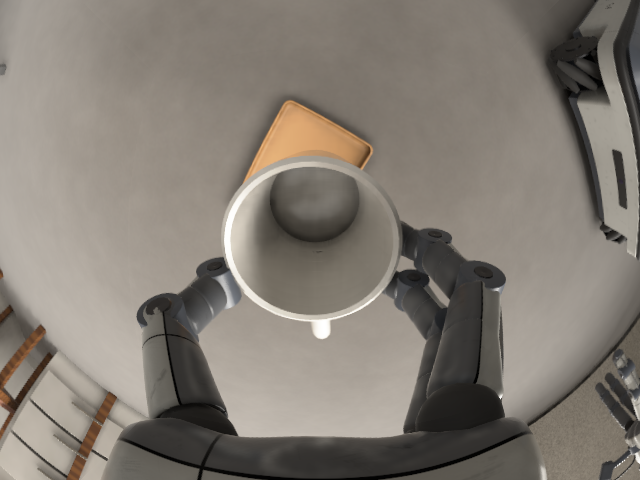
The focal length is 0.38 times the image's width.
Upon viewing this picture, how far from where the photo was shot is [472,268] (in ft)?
0.236

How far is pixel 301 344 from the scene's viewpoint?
463mm

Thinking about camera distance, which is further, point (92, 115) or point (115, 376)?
point (115, 376)

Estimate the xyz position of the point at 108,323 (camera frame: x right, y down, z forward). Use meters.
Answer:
(-0.589, 0.233, 0.474)

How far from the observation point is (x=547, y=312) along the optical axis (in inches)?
18.12

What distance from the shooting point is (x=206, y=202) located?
1.112 ft

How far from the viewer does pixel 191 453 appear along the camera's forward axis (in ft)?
0.078

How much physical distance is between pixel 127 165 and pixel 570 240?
3.055 ft

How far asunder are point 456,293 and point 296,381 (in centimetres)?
57.1

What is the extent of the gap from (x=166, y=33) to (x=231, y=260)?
39.2 cm

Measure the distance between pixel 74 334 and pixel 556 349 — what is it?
6.015 feet

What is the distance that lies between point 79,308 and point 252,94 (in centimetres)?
77.3

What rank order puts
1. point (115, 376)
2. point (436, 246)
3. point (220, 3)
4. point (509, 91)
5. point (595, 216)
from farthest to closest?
point (115, 376), point (595, 216), point (509, 91), point (220, 3), point (436, 246)

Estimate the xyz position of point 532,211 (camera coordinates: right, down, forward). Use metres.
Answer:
(0.404, -0.054, 0.340)

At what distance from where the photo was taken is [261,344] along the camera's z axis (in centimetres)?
46.6

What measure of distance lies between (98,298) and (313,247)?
25.21 inches

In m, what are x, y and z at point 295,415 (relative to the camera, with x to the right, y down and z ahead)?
(-0.075, 0.538, 0.615)

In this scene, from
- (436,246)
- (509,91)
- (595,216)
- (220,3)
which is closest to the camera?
(436,246)

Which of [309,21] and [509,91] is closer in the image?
[309,21]

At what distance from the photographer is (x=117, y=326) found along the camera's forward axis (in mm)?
474

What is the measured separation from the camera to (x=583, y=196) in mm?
318

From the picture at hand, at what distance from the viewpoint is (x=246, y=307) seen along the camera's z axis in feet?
1.386

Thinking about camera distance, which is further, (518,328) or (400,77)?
(518,328)
